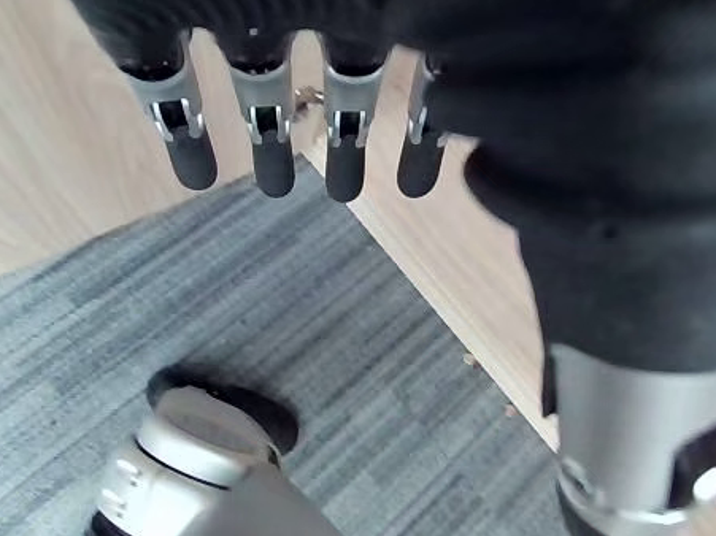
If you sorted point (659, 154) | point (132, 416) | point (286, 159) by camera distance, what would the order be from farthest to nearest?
1. point (132, 416)
2. point (286, 159)
3. point (659, 154)

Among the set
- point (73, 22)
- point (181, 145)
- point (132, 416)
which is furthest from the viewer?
point (132, 416)

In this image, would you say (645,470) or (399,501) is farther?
(399,501)

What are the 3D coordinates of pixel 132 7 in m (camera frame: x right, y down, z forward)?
(-0.037, -0.042, 0.077)

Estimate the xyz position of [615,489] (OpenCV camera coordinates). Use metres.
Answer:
(0.035, 0.030, 0.067)

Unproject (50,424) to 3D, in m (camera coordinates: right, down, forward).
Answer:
(-0.357, 0.181, 0.539)

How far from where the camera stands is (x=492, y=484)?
0.62 m

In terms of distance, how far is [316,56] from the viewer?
0.45 meters

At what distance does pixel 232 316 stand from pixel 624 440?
583mm

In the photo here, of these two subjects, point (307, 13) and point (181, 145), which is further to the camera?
point (181, 145)

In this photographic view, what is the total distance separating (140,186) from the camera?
19.59 inches

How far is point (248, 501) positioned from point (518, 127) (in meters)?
0.25

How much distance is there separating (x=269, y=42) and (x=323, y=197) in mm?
584

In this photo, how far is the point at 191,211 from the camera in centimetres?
63.0

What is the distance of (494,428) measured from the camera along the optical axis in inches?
25.37

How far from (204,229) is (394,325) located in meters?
0.28

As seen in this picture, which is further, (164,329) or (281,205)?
(281,205)

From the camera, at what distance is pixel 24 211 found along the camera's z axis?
428 millimetres

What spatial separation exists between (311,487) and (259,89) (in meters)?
0.54

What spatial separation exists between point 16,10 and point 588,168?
319 millimetres

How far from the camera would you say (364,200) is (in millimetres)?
629

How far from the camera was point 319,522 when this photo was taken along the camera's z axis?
24.4 cm

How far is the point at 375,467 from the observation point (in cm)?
60.1
